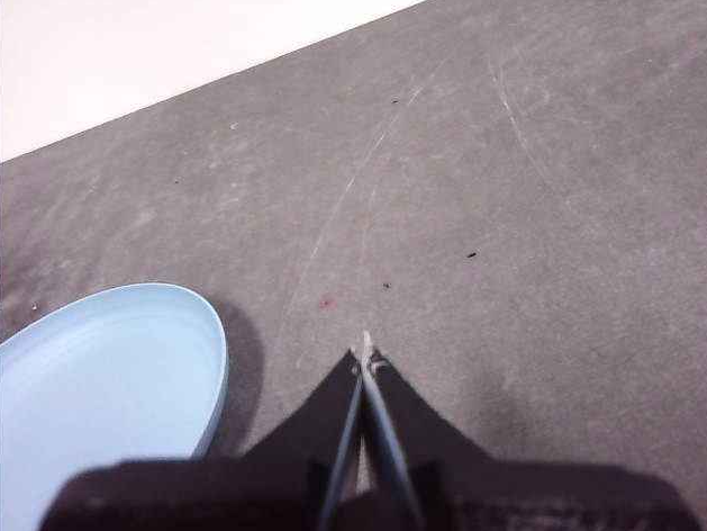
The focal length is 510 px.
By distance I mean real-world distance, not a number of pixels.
how far is it point <335, 347> to point <34, 429>
Looks like 178 millimetres.
how far is it point <252, 133> to point <246, 214>
Looks like 158 millimetres.
how far is it point <414, 514> to point <449, 306>
Looks like 200 millimetres.
